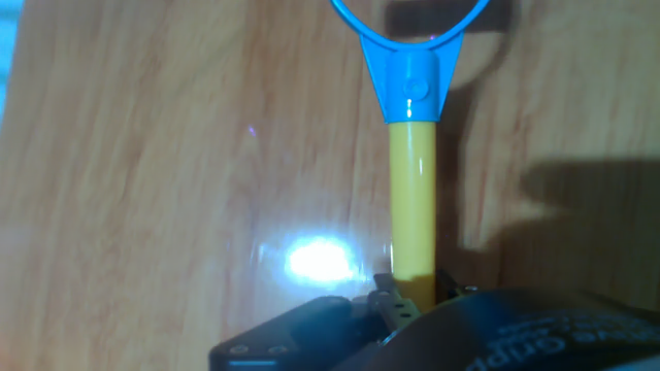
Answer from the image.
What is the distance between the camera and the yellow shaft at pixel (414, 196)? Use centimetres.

17.3 centimetres.

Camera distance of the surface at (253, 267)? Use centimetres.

29.9 centimetres.

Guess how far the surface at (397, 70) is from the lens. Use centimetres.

17.3 centimetres.

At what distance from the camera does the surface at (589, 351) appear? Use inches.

3.0 inches.

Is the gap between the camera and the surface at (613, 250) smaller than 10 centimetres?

No.

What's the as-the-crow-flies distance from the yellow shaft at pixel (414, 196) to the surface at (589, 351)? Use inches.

4.0 inches.

